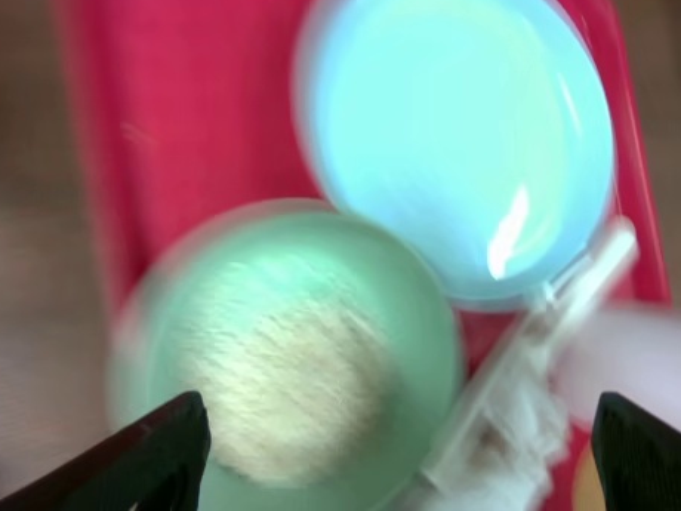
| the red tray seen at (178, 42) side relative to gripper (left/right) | left |
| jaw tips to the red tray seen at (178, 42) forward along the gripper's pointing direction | 0.153 metres |
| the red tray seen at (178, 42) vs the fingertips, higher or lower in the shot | higher |
